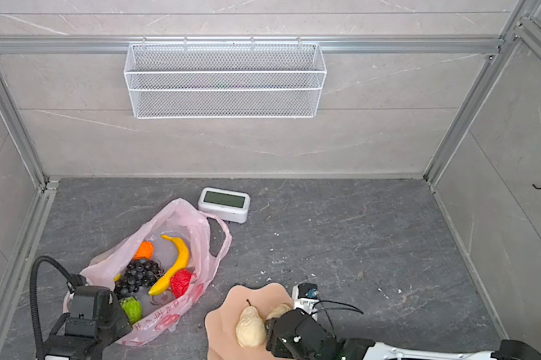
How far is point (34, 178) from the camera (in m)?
1.232
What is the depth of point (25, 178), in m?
1.211
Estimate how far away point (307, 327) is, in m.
0.652
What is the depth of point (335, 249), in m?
1.073
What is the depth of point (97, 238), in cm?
109.5
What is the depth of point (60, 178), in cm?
124.4
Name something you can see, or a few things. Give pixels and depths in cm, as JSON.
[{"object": "green fake apple", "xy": [133, 308], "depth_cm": 89.4}, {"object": "orange fake orange", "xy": [145, 251], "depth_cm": 100.6}, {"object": "red fake fruit", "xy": [179, 280], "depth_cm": 93.3}, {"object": "pink plastic shopping bag", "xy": [205, 240], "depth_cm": 94.8}, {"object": "white digital clock", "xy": [231, 206], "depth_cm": 110.6}, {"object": "yellow fake banana", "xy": [179, 265], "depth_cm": 100.0}]
